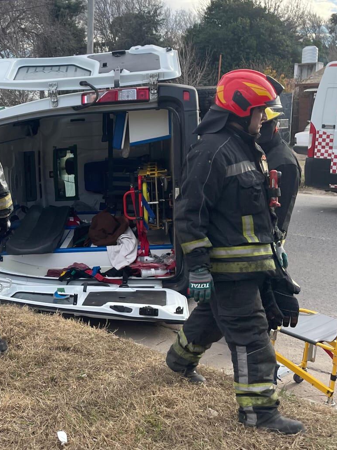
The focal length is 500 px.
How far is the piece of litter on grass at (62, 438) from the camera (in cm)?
270.5
